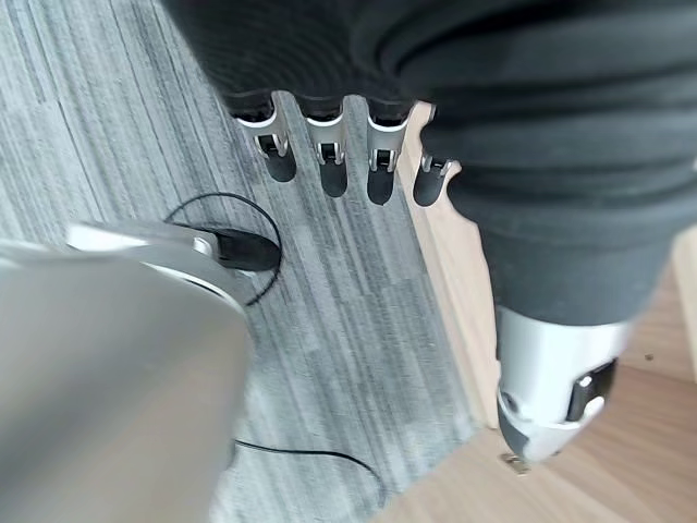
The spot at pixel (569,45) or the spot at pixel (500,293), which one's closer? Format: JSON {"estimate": "spot at pixel (569,45)"}
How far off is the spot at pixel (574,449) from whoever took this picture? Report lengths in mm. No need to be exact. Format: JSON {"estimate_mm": 492}
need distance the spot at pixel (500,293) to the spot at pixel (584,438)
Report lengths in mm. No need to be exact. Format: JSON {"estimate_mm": 585}
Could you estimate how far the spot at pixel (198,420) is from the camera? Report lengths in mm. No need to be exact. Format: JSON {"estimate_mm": 157}
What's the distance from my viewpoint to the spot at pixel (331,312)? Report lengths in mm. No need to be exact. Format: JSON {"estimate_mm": 628}
